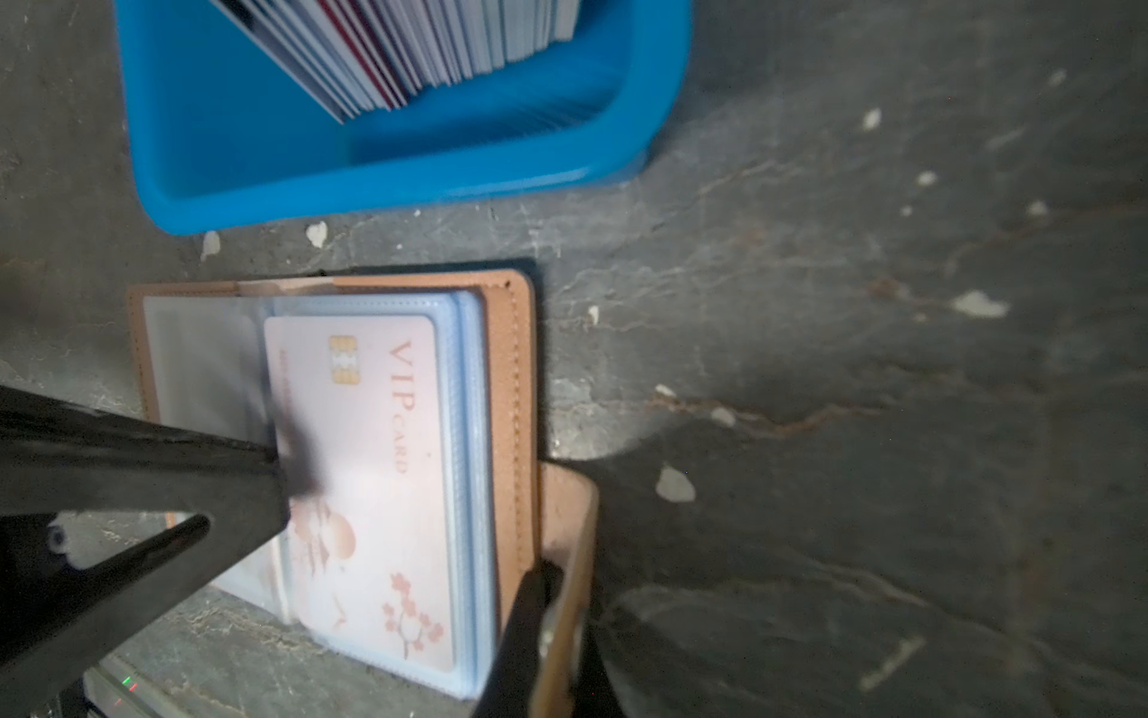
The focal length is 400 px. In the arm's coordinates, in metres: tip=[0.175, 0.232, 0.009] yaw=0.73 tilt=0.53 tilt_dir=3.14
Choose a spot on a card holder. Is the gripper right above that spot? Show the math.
Card holder: at (515, 398)
Where the gripper would land: (560, 582)
Offset right in the picture ≈ -0.009 m
Offset up in the picture ≈ 0.042 m
Picture right, in the arm's axes = (cos(yaw), sin(yaw)) = (cos(0.73), sin(0.73)) = (0.745, 0.667)
Picture up, in the arm's axes = (-sin(yaw), cos(yaw)) = (-0.667, 0.745)
Move = offset right × picture right + offset up × picture up = -0.009 × (0.745, 0.667) + 0.042 × (-0.667, 0.745) = (-0.035, 0.025) m
New position = tip + move = (0.175, 0.232) + (-0.035, 0.025) = (0.140, 0.257) m
Distance to move = √((-0.035)² + 0.025²) = 0.043 m
Lined up (within 0.02 m)? 0.043 ≥ 0.02, so no
